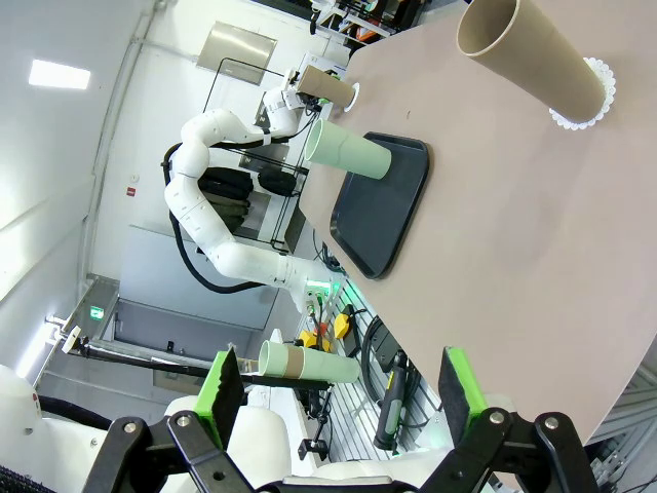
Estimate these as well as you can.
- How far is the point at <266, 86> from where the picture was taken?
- 409 centimetres
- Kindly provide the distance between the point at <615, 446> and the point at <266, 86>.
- 456 centimetres
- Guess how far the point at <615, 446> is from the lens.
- 29 centimetres
